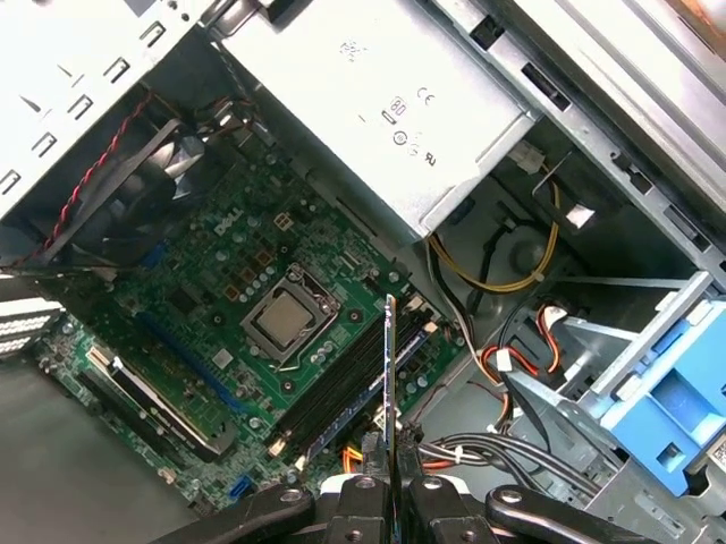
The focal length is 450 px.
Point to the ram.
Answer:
(388,375)

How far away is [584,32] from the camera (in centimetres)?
19.3

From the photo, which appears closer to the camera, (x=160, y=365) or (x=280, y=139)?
(x=160, y=365)

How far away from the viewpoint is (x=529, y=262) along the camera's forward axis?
36.3 cm

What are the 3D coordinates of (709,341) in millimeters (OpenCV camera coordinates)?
(157, 29, 201)

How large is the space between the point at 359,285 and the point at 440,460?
139mm

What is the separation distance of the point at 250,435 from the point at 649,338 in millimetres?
279

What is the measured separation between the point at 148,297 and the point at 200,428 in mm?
122

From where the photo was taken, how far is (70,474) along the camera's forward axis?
29.0 cm

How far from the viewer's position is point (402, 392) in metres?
0.35

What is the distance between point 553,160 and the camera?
0.26 meters

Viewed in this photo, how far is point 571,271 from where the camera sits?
35.6 centimetres

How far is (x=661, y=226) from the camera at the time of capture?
0.670ft

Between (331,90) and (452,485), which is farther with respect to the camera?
(331,90)

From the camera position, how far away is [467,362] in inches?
14.19

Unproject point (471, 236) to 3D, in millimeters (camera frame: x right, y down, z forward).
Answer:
(88, -34, 362)

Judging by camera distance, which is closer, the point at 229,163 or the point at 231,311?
the point at 229,163

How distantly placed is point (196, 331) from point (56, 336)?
0.357 ft
